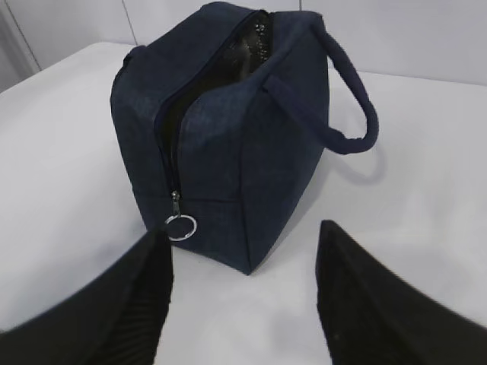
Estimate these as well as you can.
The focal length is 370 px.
Versus the bag seen at (221,103), is the handle further right or further left in the image?
Right
Does the bag seen at (221,103) have a width smaller than 0.3 m? (yes/no)
Yes
